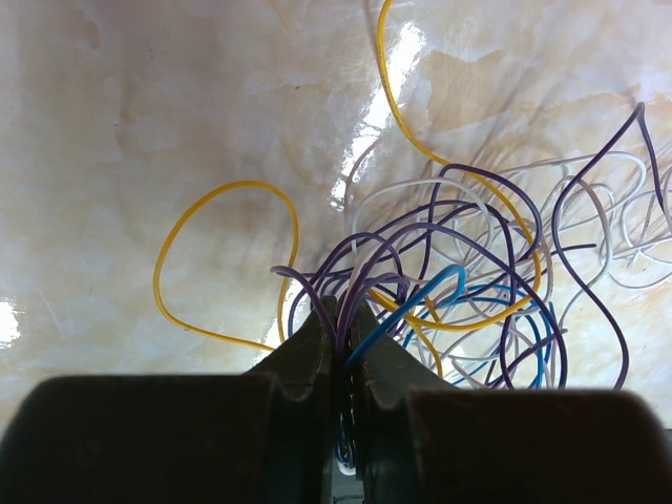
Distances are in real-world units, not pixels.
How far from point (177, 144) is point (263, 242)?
51mm

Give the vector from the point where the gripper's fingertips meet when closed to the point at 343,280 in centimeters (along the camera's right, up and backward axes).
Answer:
(0.0, 0.6, -4.6)

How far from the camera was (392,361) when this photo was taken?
0.281ft

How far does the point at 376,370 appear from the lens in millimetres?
80

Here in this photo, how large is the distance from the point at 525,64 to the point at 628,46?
4.4 cm

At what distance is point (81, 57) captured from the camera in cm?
11.5

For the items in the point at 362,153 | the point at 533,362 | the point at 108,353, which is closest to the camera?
the point at 362,153

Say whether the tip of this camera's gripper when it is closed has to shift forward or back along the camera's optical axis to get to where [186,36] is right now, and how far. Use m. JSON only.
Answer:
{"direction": "back", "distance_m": 0.031}

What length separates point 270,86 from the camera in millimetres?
133

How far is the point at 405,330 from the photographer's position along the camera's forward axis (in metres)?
0.223

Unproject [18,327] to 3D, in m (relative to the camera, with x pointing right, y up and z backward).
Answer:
(-0.132, -0.030, -0.165)

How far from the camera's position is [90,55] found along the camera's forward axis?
0.378 feet

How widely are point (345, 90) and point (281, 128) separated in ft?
0.084

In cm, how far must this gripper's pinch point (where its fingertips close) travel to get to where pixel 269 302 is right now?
5.5

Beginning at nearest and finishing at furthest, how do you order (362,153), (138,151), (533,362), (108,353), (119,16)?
(119,16) < (138,151) < (362,153) < (108,353) < (533,362)

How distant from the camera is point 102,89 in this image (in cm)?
12.1

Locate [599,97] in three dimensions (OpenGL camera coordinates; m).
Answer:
(0.106, 0.064, -0.168)

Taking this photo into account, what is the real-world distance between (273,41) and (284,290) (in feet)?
0.343

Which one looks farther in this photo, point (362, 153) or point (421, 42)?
point (362, 153)

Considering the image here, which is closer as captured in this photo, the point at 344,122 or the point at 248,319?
the point at 344,122

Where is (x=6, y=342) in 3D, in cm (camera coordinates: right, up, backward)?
(-13.9, -3.7, -16.8)

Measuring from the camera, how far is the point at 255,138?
0.466 ft

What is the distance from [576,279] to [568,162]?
0.083 meters

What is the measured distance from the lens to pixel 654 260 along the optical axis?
0.252 meters

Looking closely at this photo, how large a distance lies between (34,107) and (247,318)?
0.115 m

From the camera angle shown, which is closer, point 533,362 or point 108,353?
point 108,353

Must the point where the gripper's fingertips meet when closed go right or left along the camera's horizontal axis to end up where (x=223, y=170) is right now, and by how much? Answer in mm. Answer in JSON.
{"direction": "left", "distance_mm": 43}
